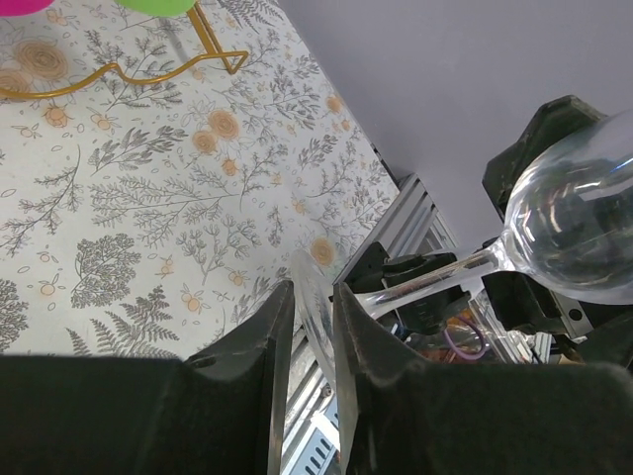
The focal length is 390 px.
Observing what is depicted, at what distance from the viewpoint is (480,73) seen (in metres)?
0.582

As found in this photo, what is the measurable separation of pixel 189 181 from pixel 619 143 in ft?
1.227

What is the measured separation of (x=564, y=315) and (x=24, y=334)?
359 mm

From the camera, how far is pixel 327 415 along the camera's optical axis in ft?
1.477

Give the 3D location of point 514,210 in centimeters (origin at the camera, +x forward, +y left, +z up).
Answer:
(14.1, -7.2, 1.2)

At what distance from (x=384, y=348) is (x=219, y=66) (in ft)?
1.604

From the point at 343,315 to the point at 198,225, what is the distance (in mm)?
330

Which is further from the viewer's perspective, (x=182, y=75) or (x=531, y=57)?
(x=531, y=57)

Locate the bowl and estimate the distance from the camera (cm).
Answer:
(578,223), 12.9 cm

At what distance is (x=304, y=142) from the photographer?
0.552 meters

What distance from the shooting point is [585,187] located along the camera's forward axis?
12.7 centimetres

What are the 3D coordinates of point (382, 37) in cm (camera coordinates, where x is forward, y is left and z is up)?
(61.9, -10.3, 33.3)

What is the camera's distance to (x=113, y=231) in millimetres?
348

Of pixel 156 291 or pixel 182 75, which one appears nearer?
pixel 156 291

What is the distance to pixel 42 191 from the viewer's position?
1.045 feet

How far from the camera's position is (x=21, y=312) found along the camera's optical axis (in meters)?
0.288

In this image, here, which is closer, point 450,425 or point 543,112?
point 450,425

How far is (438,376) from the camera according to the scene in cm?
3.3
